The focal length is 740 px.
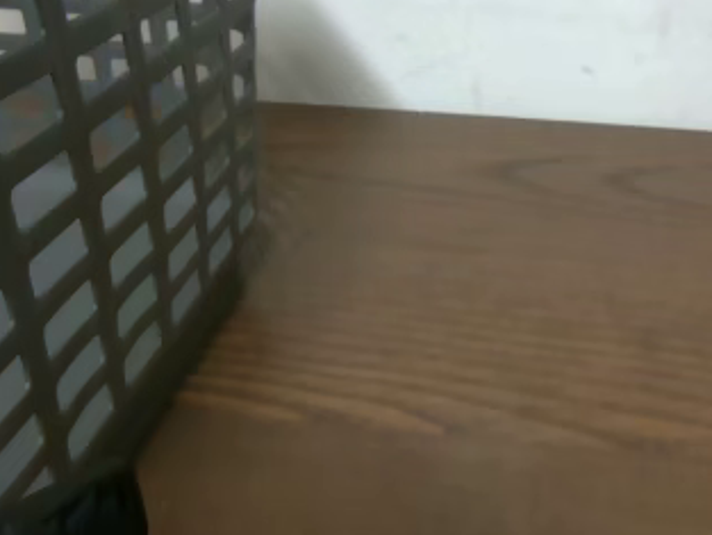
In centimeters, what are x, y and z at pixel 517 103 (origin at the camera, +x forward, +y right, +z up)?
(58.6, 13.2, 13.4)

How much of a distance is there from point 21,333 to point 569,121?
470mm

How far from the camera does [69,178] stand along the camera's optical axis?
8.92 inches

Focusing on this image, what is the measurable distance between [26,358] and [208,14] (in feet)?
0.498

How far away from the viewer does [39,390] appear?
23.9 centimetres

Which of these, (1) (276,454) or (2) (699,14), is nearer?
(1) (276,454)

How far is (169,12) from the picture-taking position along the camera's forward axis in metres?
0.275

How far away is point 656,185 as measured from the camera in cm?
49.4

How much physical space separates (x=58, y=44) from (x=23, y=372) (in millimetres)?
92

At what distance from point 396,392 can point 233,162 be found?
0.432 ft

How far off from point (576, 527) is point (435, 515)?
5.5 cm

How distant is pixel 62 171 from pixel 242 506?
151 mm

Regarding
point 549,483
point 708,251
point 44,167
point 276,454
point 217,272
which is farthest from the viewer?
point 708,251

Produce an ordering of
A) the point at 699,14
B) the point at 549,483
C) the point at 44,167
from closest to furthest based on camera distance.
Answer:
the point at 44,167 → the point at 549,483 → the point at 699,14

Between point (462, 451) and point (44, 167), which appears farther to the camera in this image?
point (462, 451)

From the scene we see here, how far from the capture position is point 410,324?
0.388 metres

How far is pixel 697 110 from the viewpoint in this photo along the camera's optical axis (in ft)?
1.817

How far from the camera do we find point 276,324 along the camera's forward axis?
39.7cm

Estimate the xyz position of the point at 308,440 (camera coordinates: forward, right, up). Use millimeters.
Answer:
(330, -19, -74)

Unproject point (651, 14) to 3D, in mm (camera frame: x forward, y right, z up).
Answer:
(520, 221, 190)

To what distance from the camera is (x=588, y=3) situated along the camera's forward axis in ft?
1.728

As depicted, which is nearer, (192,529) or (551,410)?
(192,529)

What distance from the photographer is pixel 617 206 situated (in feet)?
1.552
